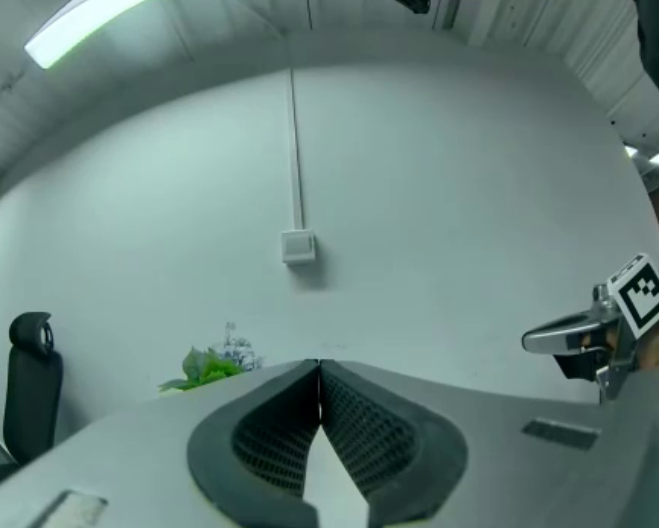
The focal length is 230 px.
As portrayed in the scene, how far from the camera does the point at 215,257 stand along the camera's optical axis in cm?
64.2

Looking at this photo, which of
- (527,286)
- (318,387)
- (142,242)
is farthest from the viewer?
(142,242)

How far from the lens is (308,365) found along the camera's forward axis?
4.03 inches

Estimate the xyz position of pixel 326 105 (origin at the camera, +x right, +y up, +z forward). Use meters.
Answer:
(-0.005, 0.592, 0.748)

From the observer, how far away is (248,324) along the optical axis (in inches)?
23.55

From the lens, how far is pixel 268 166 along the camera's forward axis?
699 mm

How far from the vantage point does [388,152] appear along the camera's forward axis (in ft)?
2.271

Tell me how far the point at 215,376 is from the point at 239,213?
0.477 m

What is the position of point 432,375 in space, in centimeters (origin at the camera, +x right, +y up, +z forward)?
(27.4, -29.4, 55.4)

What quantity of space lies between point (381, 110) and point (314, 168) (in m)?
0.356

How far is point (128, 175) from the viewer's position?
736mm

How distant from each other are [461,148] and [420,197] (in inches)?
10.81

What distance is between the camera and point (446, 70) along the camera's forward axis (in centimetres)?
78.2

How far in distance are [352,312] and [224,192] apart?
0.551 metres

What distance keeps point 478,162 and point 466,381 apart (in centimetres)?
69.2

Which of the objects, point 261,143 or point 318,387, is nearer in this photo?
point 318,387

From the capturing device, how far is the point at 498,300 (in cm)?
58.4

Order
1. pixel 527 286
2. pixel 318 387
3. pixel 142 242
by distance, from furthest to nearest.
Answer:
pixel 142 242
pixel 527 286
pixel 318 387

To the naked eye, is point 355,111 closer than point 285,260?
No

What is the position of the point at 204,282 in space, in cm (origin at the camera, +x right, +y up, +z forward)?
(-37.1, -5.8, 62.8)

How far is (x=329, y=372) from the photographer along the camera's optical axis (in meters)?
0.097

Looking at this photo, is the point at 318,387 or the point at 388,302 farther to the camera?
the point at 388,302

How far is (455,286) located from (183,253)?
0.823m
